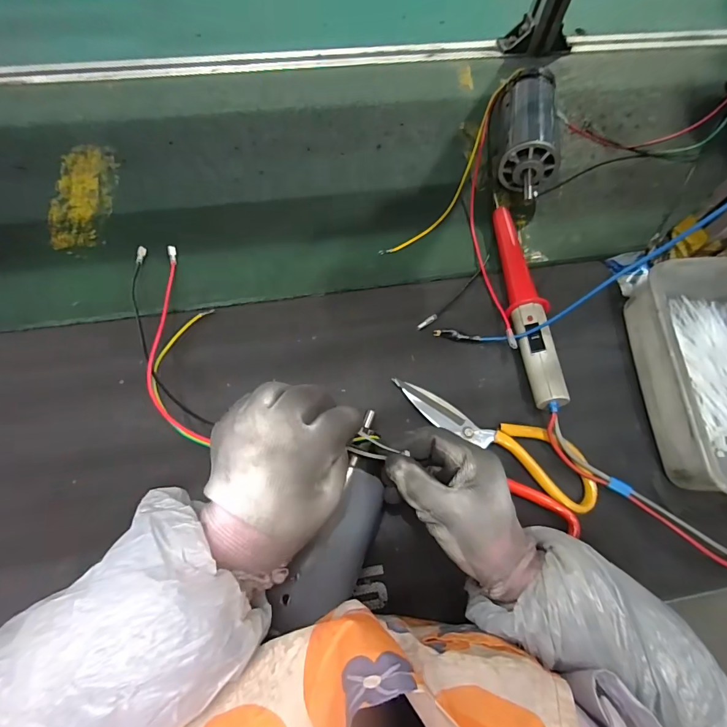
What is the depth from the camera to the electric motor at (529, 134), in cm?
50.7
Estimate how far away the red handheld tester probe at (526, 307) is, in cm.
42.2
